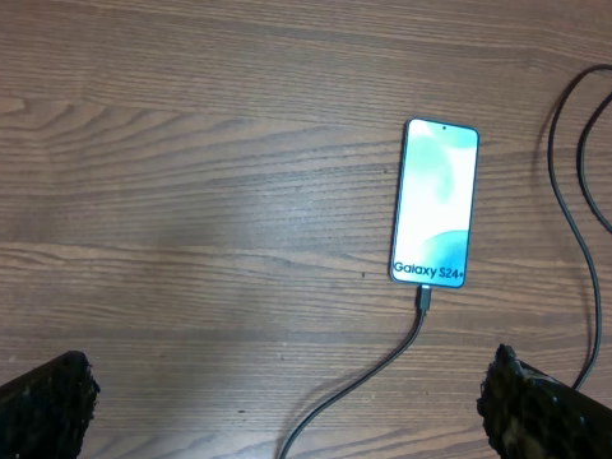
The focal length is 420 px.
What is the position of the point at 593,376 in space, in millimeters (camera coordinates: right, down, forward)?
(297, 152, 432)

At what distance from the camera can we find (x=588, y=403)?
0.07 meters

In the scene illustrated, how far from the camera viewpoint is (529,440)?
8.3 cm

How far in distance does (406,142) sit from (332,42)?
0.392 ft

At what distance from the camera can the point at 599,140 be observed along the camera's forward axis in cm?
44.6

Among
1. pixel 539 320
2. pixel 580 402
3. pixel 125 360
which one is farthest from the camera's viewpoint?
pixel 539 320

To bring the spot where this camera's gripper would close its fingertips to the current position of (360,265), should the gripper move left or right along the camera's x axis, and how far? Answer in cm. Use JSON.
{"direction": "right", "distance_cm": 5.4}

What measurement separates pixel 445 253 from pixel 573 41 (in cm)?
27.5

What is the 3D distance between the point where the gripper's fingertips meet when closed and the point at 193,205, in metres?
0.30

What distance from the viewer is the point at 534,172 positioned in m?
0.43

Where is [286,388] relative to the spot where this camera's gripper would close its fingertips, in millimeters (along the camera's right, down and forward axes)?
(-15, 111, 281)

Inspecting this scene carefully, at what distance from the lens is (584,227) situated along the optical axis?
43.8 cm

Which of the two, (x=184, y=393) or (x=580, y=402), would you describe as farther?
(x=184, y=393)

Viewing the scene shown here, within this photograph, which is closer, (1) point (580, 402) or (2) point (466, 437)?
(1) point (580, 402)

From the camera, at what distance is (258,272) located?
1.235ft

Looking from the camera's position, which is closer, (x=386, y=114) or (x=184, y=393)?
(x=184, y=393)

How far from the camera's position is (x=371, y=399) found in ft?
1.28

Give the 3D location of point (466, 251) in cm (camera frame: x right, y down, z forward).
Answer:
(15.4, 2.1, 40.3)

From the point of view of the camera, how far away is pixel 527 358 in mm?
419

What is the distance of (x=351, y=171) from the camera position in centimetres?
39.6

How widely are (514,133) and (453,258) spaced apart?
5.84 inches

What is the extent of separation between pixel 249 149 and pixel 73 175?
0.507ft

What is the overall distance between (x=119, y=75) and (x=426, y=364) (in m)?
0.39

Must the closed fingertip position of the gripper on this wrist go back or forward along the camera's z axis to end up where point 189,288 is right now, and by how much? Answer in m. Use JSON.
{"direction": "forward", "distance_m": 0.270}

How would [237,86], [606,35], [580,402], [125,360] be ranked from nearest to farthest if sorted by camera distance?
1. [580,402]
2. [125,360]
3. [237,86]
4. [606,35]

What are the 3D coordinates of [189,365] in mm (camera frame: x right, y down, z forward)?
(-103, 120, 362)

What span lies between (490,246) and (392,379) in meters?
0.16
